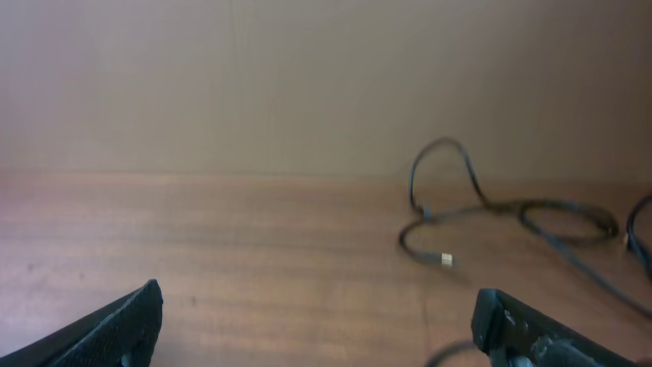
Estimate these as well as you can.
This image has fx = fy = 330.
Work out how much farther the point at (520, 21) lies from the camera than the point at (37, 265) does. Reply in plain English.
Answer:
The range offset of the point at (520, 21) beyond the point at (37, 265) is 78 millimetres.
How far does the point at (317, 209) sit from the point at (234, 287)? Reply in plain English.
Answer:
The vector from the point at (234, 287) to the point at (317, 209) has a length of 198 millimetres.
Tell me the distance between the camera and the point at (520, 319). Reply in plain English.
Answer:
From the look of it, the point at (520, 319) is 77 millimetres from the camera.
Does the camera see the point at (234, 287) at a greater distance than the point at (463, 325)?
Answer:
yes
